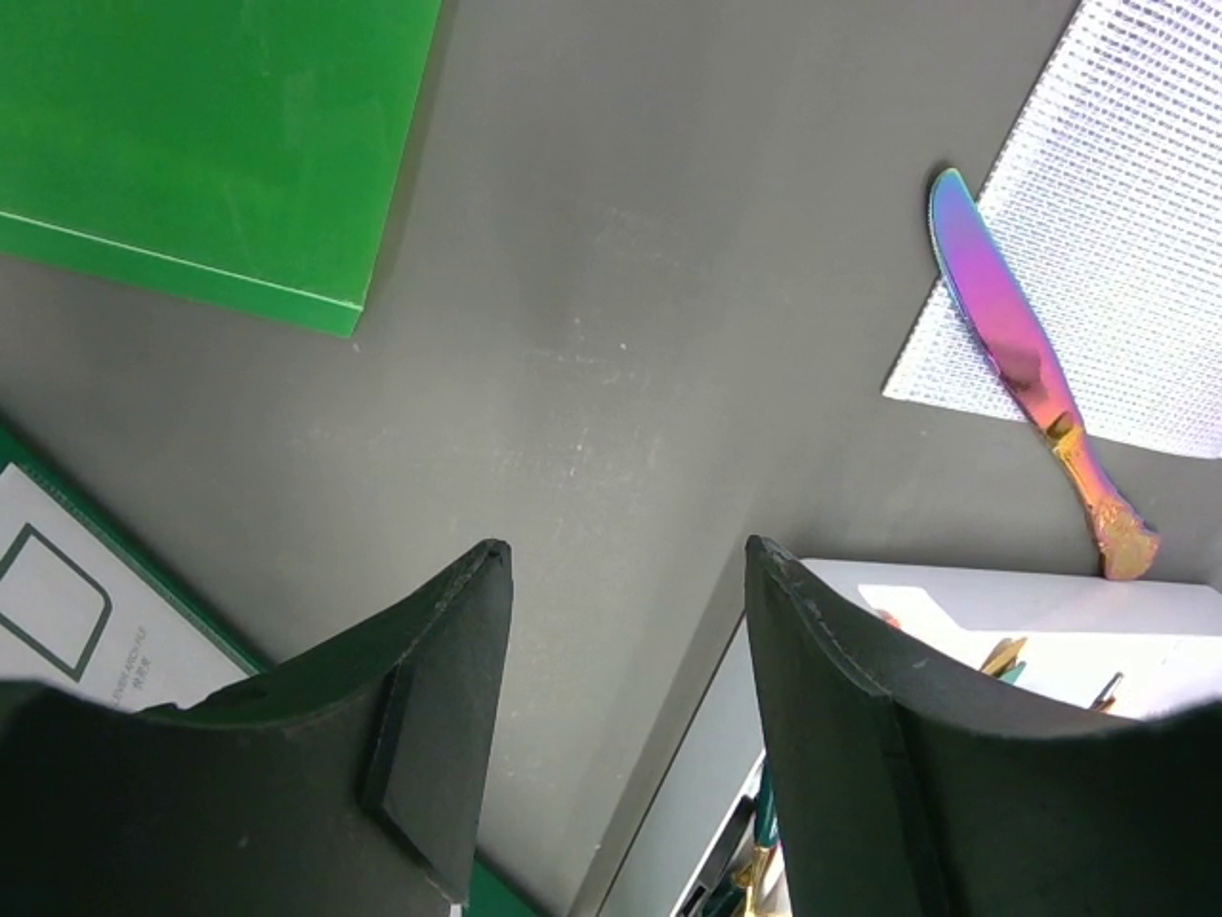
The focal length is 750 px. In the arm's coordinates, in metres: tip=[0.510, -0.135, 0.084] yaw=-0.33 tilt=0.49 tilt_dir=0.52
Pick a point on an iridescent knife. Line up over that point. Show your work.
Iridescent knife: at (1022, 365)
Where the gripper would land: (552, 427)
Error right in the image ~ 0.150 m
Error up in the image ~ 0.000 m
Image right, in the arm's axes = (cos(yaw), sin(yaw)) = (cos(-0.33), sin(-0.33)) = (0.946, -0.324)
Image up, in the arm's axes = (-sin(yaw), cos(yaw)) = (0.324, 0.946)
Move = error right * image right + error up * image up = 0.150 * (0.946, -0.324) + 0.000 * (0.324, 0.946) = (0.142, -0.049) m
Target = tip + move = (0.510, -0.135) + (0.142, -0.049) = (0.652, -0.184) m
Length of the move = sqrt(0.142**2 + (-0.049)**2) = 0.150 m
Lined up before moving (within 0.02 m)? 0.150 >= 0.02, so no
